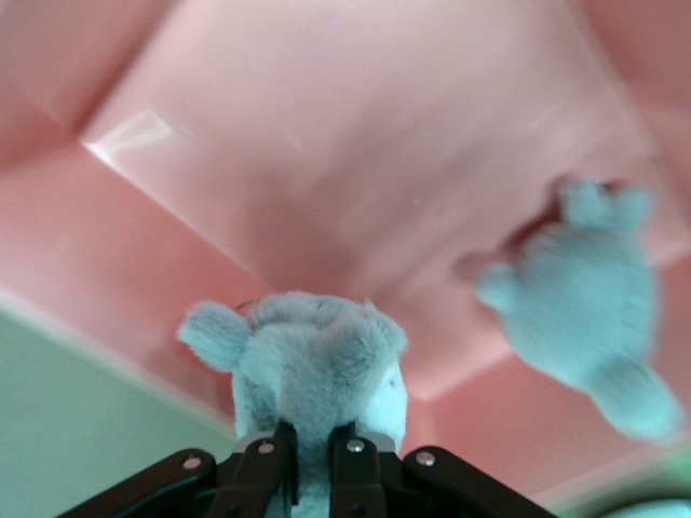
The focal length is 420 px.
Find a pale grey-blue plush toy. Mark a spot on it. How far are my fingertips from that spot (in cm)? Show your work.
Where the fingertips would meet: at (320, 412), depth ≈ 16.4 cm
Pale grey-blue plush toy: at (310, 358), depth ≈ 13.4 cm
Forward = object depth - fingertip depth = 13.4 - 16.4 = -3.0 cm
Right of the fingertips ≈ -0.1 cm
Down from the fingertips ≈ -2.8 cm
Distance = √(forward² + right² + down²) = √((-3.0)² + (-0.1)² + (-2.8)²) = 4.1 cm
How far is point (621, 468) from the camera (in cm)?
22.1
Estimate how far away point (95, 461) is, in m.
0.37
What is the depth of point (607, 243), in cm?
20.7
